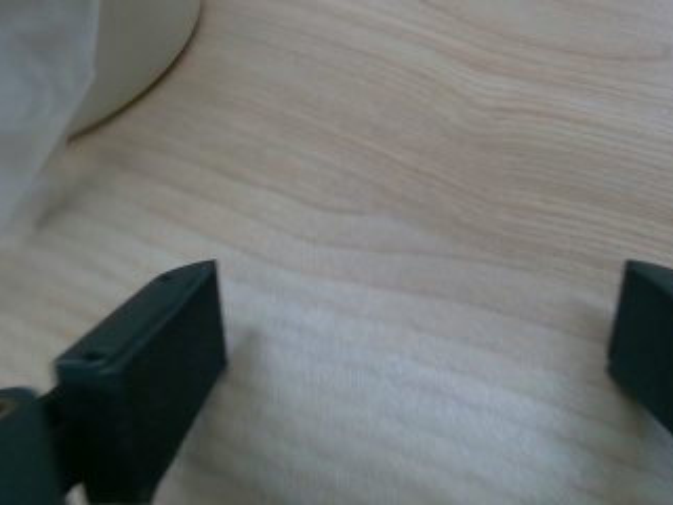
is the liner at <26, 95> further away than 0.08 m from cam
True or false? True
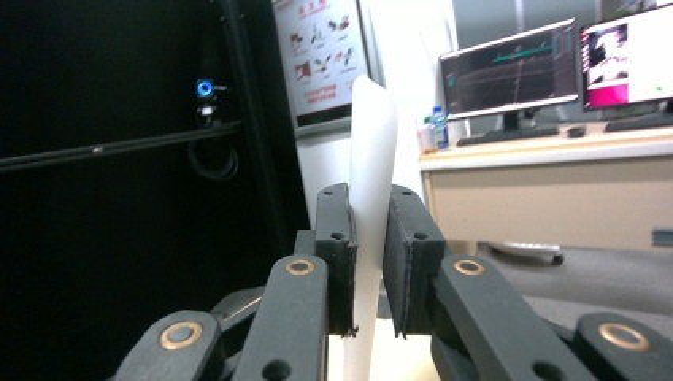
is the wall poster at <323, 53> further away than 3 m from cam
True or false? False
